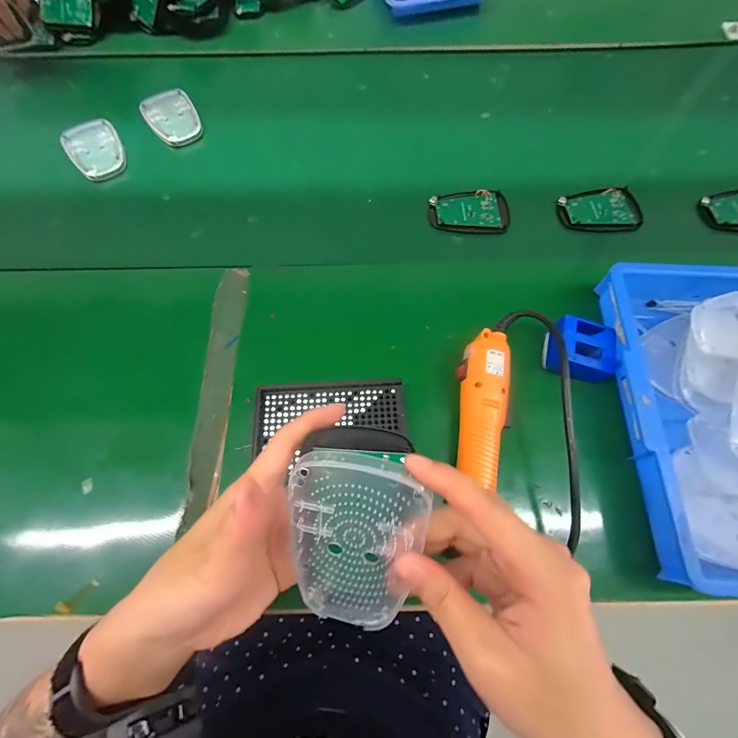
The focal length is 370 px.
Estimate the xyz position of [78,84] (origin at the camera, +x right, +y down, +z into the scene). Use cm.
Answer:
(-48.9, -47.9, 61.4)

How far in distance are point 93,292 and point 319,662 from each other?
0.636 m

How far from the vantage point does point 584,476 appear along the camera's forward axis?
37.6 centimetres

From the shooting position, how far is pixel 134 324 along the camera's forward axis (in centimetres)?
68.9

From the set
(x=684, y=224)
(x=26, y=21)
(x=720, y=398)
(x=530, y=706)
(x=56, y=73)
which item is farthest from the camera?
(x=56, y=73)

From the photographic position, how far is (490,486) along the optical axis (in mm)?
306

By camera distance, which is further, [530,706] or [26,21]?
[26,21]

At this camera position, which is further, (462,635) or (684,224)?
(684,224)

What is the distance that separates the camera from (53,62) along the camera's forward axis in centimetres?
59.8

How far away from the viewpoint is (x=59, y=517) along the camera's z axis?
69.2 cm

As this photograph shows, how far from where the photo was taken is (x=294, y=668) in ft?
1.186

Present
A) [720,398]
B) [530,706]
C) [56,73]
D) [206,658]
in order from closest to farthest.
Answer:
[530,706]
[720,398]
[206,658]
[56,73]

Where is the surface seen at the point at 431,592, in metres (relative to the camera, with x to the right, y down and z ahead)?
(0.028, 0.098, 0.161)

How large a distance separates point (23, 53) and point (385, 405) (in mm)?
802

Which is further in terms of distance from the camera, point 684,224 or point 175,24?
point 175,24

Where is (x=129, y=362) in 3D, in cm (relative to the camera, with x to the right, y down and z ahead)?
(-46.8, -1.3, 71.2)

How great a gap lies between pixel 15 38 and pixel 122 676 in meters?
0.849

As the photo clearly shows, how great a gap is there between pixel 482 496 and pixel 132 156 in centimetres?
84.3

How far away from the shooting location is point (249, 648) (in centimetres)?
38.9

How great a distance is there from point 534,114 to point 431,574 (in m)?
0.632

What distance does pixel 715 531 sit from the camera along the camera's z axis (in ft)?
0.946

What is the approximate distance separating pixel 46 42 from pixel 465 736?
3.557ft

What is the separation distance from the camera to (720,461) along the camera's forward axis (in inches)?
12.12
